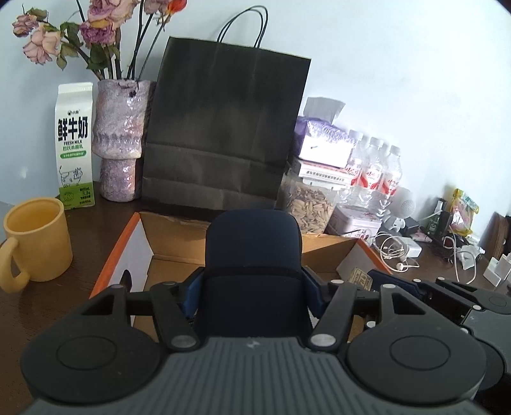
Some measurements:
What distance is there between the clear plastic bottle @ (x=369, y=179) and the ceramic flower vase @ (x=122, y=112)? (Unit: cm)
52.9
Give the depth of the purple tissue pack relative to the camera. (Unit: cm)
37.4
